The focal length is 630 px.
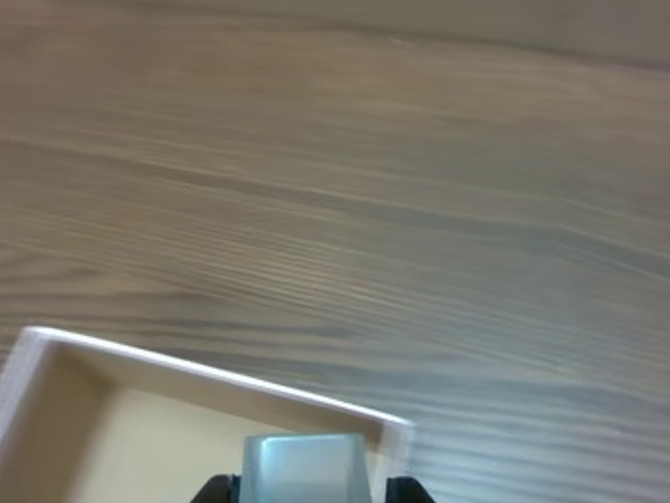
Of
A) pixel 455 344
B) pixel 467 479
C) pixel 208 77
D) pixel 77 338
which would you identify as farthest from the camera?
pixel 208 77

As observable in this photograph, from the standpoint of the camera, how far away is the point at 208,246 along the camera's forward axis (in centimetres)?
43.2

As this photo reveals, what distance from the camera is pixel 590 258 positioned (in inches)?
15.99

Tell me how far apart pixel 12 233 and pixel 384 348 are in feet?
0.94

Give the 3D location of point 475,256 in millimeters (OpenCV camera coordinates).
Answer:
(91, 4, 413)

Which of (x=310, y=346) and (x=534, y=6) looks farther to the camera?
(x=534, y=6)

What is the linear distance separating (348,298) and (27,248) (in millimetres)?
237

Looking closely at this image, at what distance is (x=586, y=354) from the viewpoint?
0.38 m

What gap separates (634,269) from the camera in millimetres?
400

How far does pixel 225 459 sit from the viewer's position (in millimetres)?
363

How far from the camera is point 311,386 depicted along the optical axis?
1.250ft

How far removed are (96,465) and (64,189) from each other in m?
0.21

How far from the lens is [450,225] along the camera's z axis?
1.394ft

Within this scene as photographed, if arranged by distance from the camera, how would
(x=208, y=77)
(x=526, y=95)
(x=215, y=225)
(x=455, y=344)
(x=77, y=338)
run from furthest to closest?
(x=208, y=77) → (x=526, y=95) → (x=215, y=225) → (x=455, y=344) → (x=77, y=338)

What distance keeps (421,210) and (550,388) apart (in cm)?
14.3

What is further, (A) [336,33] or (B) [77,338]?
(A) [336,33]

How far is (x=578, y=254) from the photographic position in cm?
40.7

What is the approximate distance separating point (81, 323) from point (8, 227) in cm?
10.6

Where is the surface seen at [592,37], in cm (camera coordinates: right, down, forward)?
(18.4, -15.3, 46.3)

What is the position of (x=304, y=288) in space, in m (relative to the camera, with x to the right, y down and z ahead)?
(-0.021, 0.025, 0.412)

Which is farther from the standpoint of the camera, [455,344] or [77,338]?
[455,344]

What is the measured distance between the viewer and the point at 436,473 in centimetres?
35.2

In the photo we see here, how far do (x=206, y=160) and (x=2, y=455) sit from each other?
256mm
